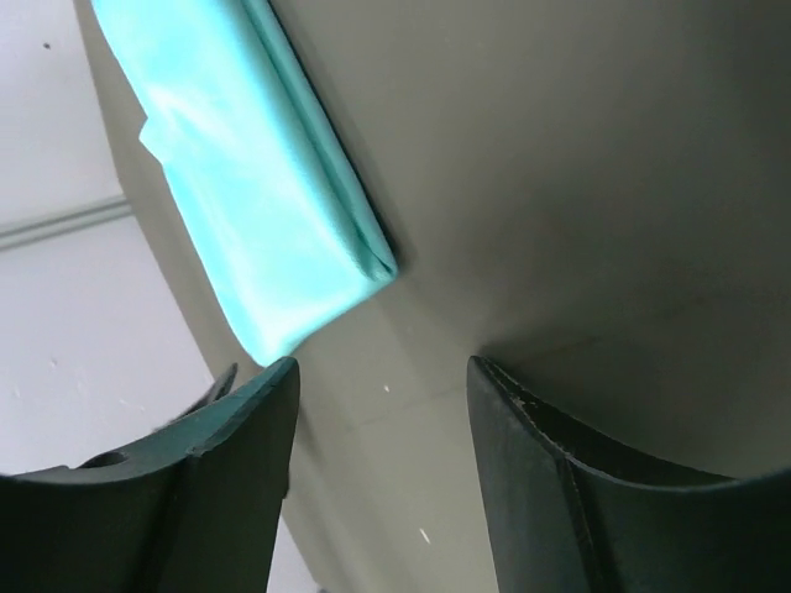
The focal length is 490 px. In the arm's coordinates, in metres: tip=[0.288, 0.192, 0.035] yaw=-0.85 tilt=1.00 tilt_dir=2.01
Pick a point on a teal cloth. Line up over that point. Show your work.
Teal cloth: pixel (287, 235)
Spot straight below the gripper: (444, 338)
Gap right in the image ≈ -0.075 m
Gap up in the image ≈ 0.010 m
Image right, in the arm's axes = (cos(yaw), sin(yaw)) = (cos(-0.85), sin(-0.85)) = (0.660, -0.751)
Image up, in the arm's axes = (-sin(yaw), cos(yaw)) = (0.751, 0.660)
Move = gap right × image right + gap up × image up = -0.075 × (0.660, -0.751) + 0.010 × (0.751, 0.660) = (-0.042, 0.063) m
Target = tip + move = (0.288, 0.192) + (-0.042, 0.063) = (0.246, 0.255) m
Length of the move = √((-0.042)² + 0.063²) = 0.076 m
Lined up before the move (within 0.02 m)? 0.076 ≥ 0.02, so no
